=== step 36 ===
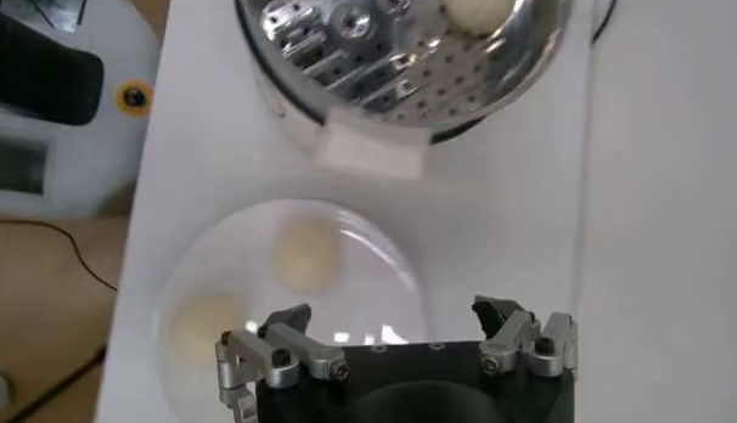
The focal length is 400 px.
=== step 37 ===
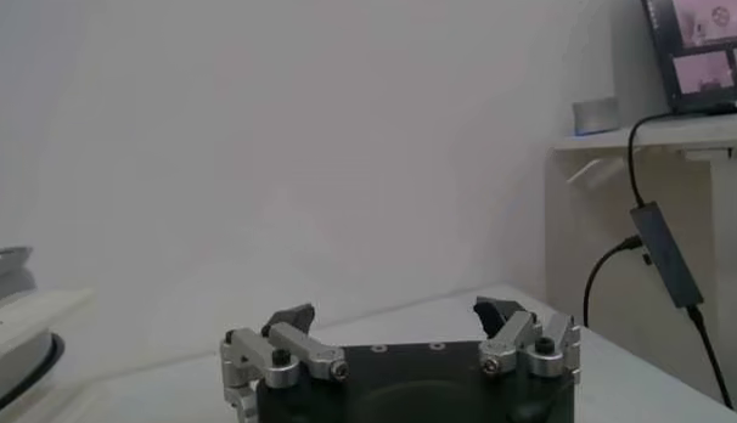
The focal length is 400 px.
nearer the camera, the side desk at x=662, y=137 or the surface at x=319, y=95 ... the side desk at x=662, y=137
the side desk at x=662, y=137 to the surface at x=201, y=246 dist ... 601 millimeters
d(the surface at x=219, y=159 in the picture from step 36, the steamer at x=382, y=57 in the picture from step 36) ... 232 millimeters
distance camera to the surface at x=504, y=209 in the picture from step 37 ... 657 millimeters
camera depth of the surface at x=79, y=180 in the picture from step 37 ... 538 millimeters
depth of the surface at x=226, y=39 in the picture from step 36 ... 497 millimeters
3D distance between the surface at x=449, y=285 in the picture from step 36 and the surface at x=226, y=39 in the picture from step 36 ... 423 millimeters
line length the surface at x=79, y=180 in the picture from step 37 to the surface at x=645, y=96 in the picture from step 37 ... 890 millimeters
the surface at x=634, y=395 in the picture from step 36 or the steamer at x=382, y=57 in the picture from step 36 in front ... the steamer at x=382, y=57 in the picture from step 36
